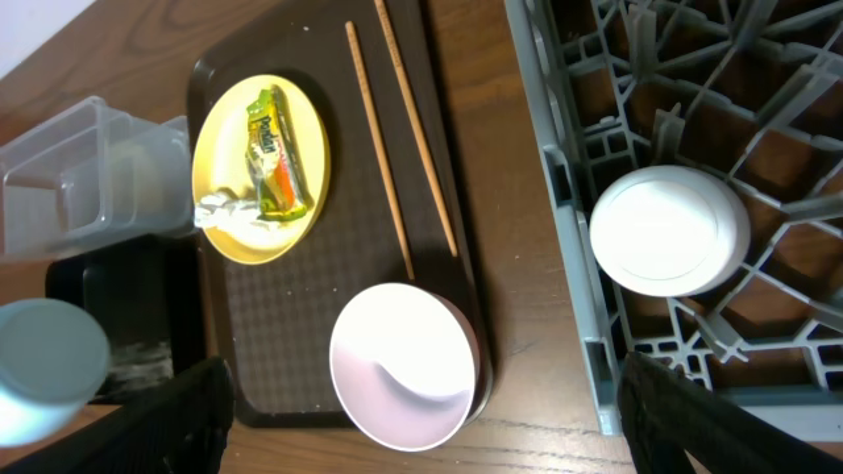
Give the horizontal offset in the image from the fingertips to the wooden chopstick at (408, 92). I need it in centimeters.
0.9 centimeters to the left
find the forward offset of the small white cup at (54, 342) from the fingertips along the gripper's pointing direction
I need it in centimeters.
20.3 centimeters
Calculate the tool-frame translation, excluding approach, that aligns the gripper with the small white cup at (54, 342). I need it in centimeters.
29.7 centimeters to the left and 15.2 centimeters down
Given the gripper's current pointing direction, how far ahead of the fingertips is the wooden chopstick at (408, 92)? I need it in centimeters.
29.8 centimeters
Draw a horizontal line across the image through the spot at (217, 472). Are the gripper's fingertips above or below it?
above
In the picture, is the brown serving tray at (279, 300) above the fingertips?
yes
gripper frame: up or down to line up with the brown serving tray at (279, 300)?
down
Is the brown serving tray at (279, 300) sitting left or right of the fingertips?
left
